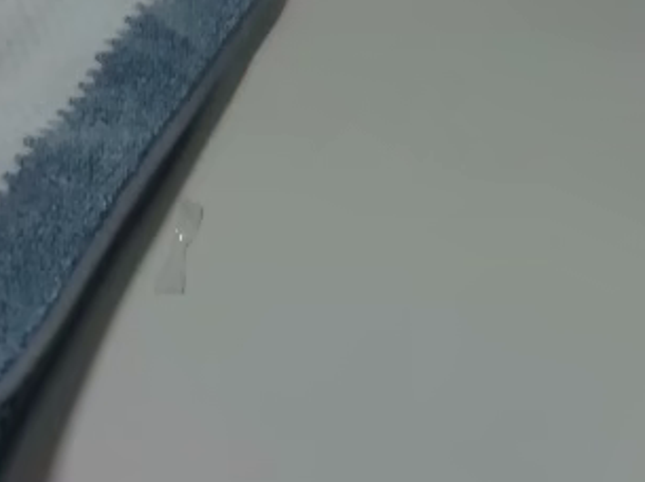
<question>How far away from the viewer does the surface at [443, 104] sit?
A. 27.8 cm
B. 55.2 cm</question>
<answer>B.</answer>
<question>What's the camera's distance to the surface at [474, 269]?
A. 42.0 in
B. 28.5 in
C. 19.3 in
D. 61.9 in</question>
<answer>C.</answer>
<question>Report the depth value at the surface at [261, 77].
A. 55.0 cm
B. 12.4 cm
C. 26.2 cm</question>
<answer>A.</answer>
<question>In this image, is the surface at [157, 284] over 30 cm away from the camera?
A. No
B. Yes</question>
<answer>B.</answer>
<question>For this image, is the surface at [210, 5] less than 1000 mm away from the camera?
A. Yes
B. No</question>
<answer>A.</answer>
